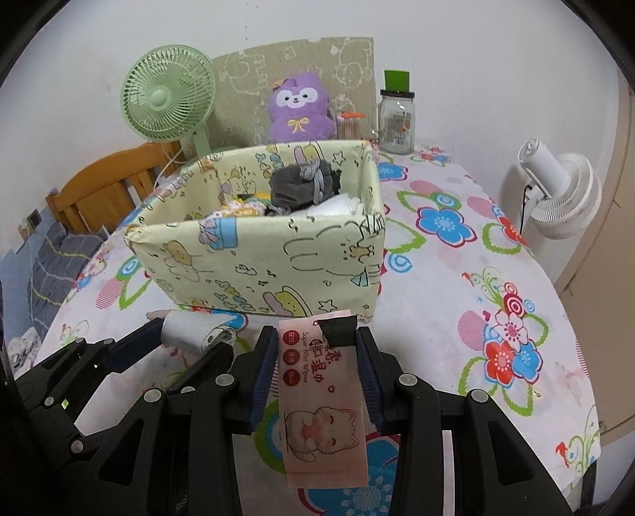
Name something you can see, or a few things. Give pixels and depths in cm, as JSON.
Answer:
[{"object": "pink wipes pack", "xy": [321, 401], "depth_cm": 9.9}]

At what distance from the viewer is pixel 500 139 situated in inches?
18.81

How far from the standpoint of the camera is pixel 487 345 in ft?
0.513

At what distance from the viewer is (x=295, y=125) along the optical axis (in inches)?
16.95

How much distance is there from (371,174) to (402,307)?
10.9cm

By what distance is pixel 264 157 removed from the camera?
0.789ft

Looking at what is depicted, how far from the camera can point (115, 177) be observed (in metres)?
0.593

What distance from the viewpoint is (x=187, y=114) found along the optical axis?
0.342 m

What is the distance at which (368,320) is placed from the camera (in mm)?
181

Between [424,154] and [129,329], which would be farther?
[424,154]

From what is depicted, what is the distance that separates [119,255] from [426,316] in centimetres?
43.3

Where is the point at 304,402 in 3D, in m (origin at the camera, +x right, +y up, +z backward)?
(-0.005, -0.059, -0.099)

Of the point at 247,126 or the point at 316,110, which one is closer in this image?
the point at 316,110

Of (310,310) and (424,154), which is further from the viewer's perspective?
(424,154)

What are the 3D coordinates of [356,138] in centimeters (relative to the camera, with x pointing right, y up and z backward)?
(9.4, 30.6, -49.4)

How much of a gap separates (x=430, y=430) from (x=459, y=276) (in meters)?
0.196

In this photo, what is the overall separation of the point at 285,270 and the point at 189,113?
41.5cm

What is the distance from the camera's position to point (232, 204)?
0.715ft
